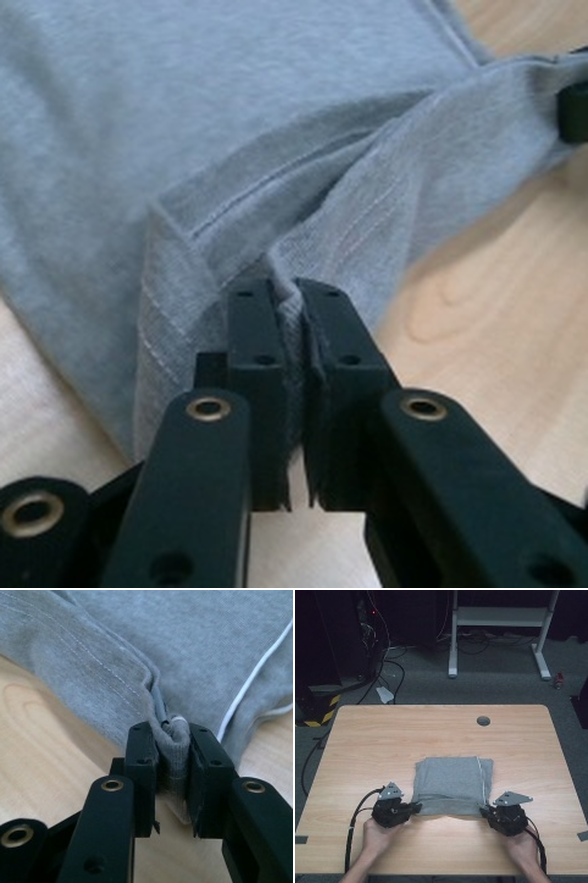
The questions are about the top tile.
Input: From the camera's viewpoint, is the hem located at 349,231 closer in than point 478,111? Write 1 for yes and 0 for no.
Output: 1
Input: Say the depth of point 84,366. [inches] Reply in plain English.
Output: The z-distance from the camera to point 84,366 is 4.4 in.
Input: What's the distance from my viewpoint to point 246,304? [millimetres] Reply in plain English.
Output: Relative to the camera, point 246,304 sits at a depth of 97 mm.
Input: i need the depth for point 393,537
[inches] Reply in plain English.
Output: Point 393,537 appears at a camera distance of 2.8 in.
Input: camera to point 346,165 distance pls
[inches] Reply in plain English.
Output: Along the camera's viewing axis, point 346,165 is 6.2 in out.
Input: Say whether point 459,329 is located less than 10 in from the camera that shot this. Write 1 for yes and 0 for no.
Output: 1
